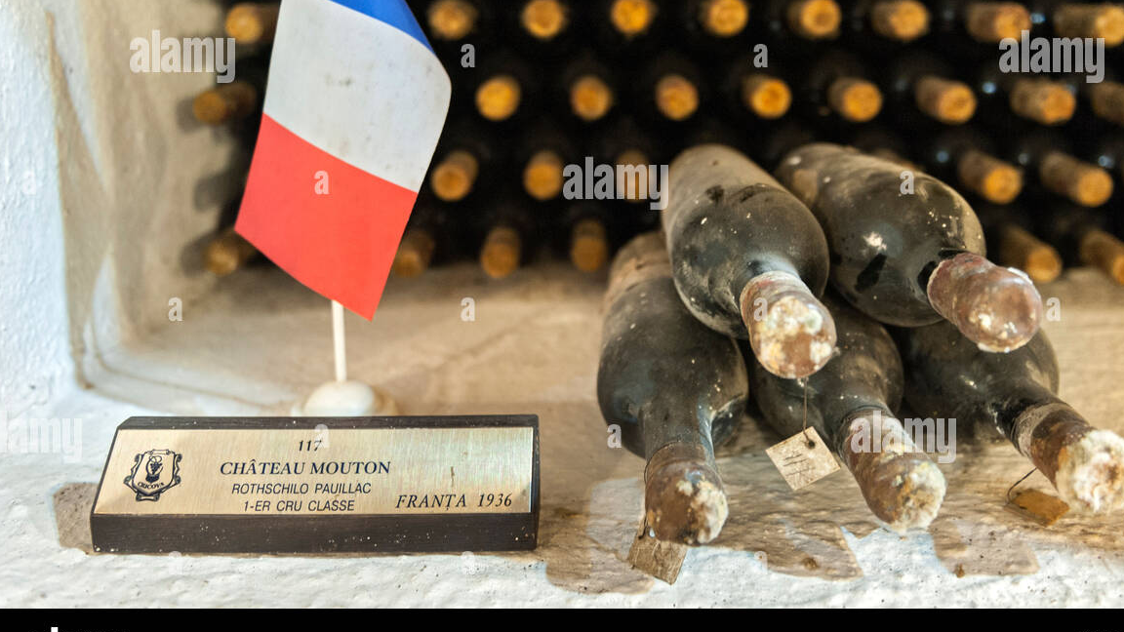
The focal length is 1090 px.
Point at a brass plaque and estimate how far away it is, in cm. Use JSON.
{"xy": [320, 484], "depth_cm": 45.2}
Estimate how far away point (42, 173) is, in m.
0.552
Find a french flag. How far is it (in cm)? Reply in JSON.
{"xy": [343, 111], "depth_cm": 50.5}
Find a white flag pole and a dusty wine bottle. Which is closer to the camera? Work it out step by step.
White flag pole: pixel (340, 387), depth ≈ 55.8 cm
Dusty wine bottle: pixel (669, 392), depth ≈ 46.6 cm
Compare the depths: 46.6 < 55.8
Closer: dusty wine bottle
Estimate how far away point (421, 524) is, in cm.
44.4
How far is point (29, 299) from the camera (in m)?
0.550
